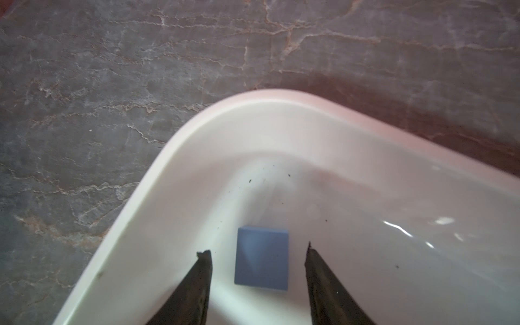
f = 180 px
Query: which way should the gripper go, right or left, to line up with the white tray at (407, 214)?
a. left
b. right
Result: b
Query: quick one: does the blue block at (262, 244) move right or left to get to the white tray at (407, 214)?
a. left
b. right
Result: b
